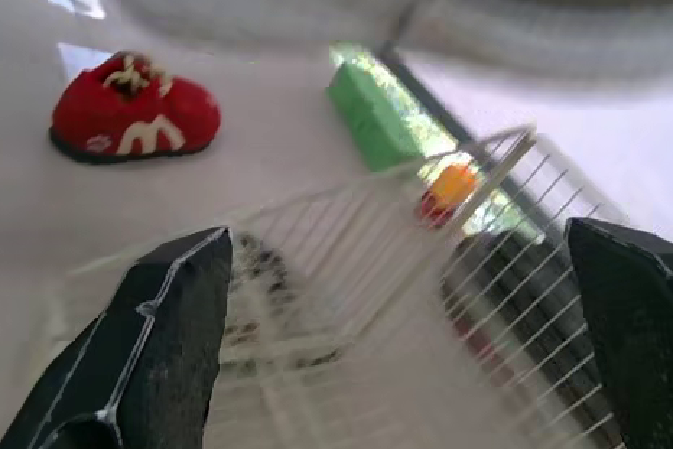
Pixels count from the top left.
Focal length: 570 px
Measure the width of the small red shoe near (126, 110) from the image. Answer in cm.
About 7.9 centimeters.
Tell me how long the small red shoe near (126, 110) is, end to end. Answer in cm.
About 12.6 centimeters.
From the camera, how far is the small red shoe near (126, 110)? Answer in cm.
About 41.0 centimeters.
